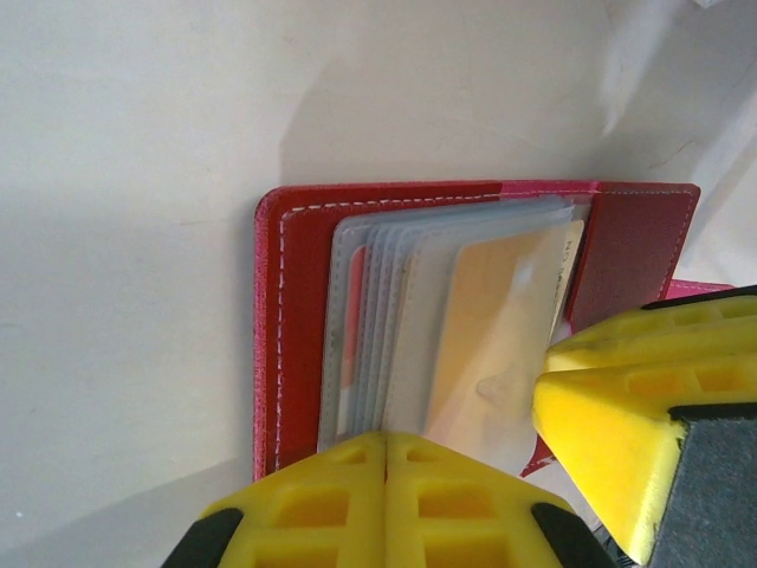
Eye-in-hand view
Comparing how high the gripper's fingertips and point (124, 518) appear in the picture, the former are higher.
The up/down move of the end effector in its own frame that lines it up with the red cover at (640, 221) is 25 millimetres up.
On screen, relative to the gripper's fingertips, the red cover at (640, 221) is higher.
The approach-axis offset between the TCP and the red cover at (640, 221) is 75 millimetres.
